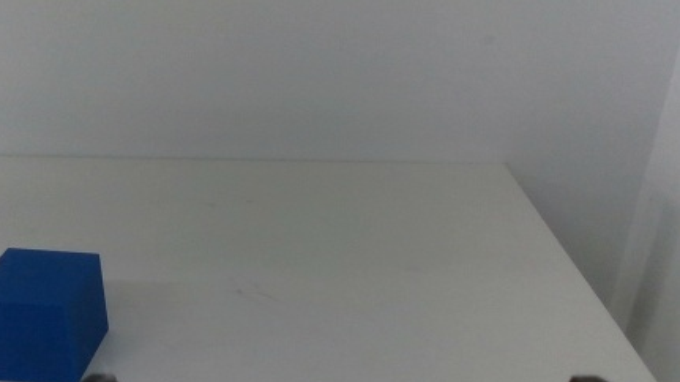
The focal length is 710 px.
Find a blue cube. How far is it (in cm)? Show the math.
Position in the image: (33, 302)
Opposite edges: (31, 381), (39, 250)
Apparent span = √((39 - 31)² + (381 - 250)²) = 131 px
True span ≈ 7.0 cm
Depth = focal length × true span / apparent span = 710 × 7.0 / 131 = 37.9 cm
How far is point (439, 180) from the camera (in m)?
0.62
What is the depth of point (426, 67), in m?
0.61
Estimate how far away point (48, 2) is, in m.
0.58
